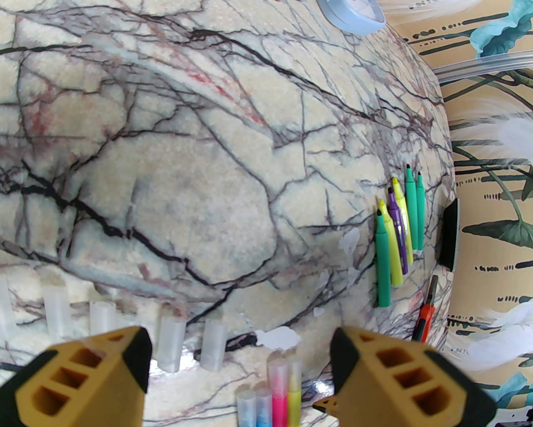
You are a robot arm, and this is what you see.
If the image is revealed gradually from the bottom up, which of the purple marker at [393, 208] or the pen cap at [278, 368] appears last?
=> the purple marker
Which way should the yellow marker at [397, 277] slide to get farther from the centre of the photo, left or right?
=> right
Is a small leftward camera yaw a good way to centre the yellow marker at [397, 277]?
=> no
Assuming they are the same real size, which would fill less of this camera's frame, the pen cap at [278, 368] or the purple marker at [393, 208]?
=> the purple marker
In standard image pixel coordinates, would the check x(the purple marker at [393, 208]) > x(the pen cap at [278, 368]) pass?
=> yes
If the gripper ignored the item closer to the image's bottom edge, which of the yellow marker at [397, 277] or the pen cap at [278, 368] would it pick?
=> the yellow marker
